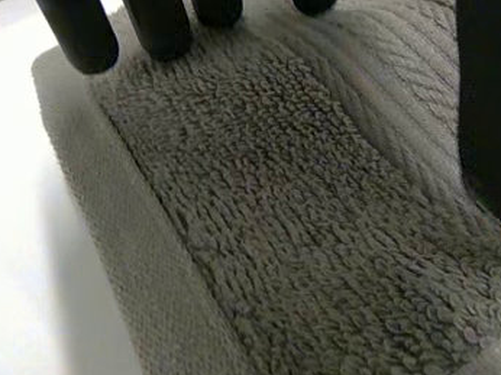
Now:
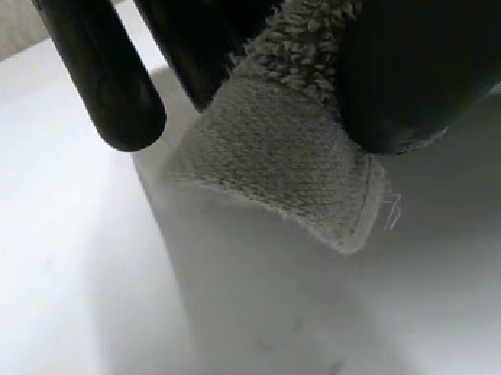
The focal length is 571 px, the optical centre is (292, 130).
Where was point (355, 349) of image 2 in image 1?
out of view
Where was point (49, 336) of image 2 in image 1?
out of view
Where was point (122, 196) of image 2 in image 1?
[45, 178]
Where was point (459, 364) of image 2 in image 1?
out of view
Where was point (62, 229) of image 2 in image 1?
out of view
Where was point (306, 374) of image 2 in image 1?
out of view
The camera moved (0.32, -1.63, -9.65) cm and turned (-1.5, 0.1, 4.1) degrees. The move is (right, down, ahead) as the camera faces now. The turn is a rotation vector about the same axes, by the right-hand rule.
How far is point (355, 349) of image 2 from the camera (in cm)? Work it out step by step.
Same point in image 1: out of view, so can't triangulate
Estimated depth ~ 17.4 cm
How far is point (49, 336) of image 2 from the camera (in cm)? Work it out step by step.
Same point in image 1: out of view, so can't triangulate
Estimated depth ~ 22.6 cm
